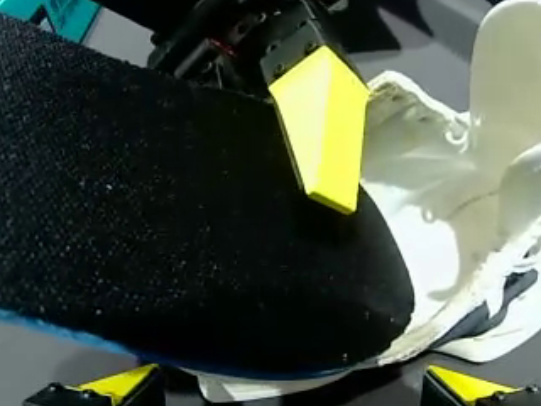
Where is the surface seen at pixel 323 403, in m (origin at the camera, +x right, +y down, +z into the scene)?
(0.026, 0.105, 0.165)

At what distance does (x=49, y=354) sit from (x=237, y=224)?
0.208 m

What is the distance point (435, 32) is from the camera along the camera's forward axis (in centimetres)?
35.4

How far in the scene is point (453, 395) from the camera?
0.078 meters

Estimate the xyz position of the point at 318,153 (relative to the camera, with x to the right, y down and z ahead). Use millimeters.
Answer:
(11, -12, 81)

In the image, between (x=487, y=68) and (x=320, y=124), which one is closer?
(x=320, y=124)

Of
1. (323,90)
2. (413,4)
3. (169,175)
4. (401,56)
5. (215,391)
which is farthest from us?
(413,4)

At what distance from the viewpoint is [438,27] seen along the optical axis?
362mm

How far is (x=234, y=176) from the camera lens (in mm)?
75

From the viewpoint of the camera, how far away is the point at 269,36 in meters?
0.110

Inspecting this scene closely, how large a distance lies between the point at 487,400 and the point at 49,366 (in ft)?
0.789

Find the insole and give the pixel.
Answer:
(70,213)

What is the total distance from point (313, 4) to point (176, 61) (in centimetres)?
6.4

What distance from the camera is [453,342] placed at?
156 mm

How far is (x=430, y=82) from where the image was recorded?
0.300 meters

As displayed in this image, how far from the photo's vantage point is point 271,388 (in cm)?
16.5

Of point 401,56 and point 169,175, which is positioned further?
point 401,56

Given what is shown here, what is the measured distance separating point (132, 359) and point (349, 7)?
0.429 m
